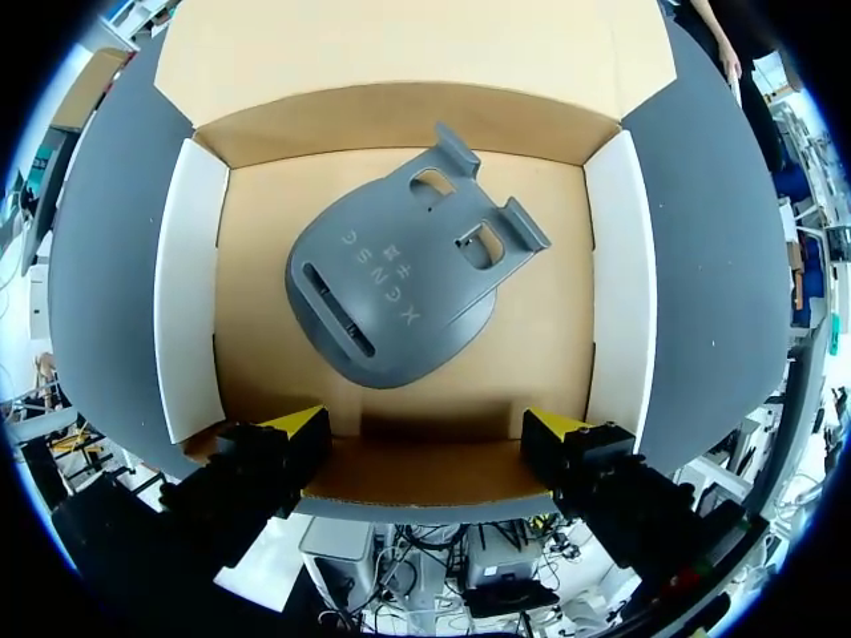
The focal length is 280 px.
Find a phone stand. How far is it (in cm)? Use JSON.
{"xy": [391, 285], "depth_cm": 9.0}
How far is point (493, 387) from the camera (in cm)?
11.4
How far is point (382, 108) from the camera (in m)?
0.082
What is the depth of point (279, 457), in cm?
6.3
